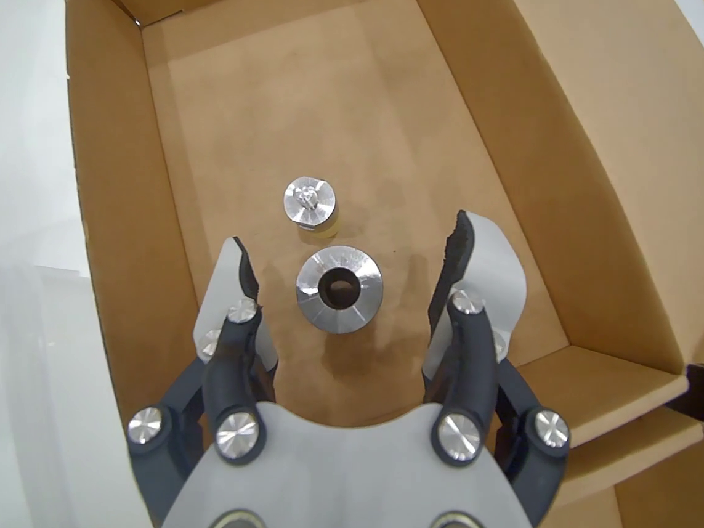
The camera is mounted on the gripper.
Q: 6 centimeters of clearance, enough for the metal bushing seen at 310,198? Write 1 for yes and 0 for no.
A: 1
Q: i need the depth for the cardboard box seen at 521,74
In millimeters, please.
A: approx. 141 millimeters
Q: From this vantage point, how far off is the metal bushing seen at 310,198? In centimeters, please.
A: approx. 13.6 centimeters
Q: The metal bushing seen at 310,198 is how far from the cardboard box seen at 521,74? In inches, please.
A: approx. 4.7 inches
